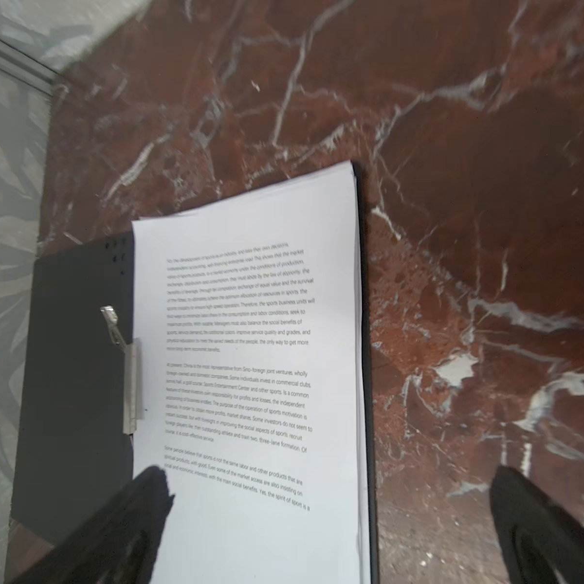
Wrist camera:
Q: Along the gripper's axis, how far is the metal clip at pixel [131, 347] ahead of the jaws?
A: 6.8 in
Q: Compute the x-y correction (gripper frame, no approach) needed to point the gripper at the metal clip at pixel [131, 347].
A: left by 6.5 in, down by 3.1 in
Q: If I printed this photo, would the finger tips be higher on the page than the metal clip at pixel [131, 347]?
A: no
